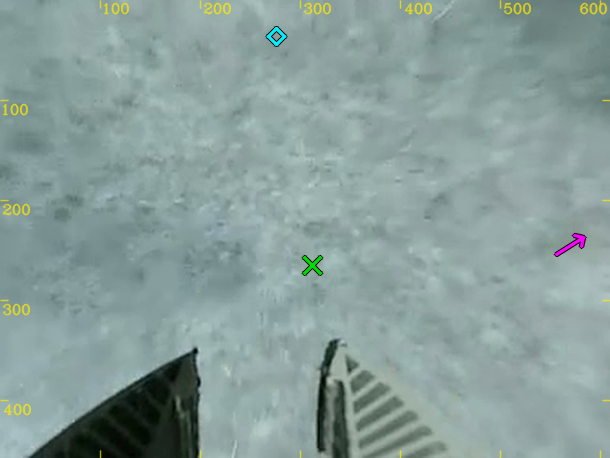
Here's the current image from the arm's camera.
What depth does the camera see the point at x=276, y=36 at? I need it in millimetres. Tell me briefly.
144 millimeters from the camera.
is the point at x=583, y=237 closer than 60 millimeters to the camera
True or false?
false
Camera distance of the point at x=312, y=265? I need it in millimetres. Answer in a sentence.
I'd say 151 millimeters.
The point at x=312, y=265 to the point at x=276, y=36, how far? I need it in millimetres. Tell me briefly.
Straight line: 46 millimeters.
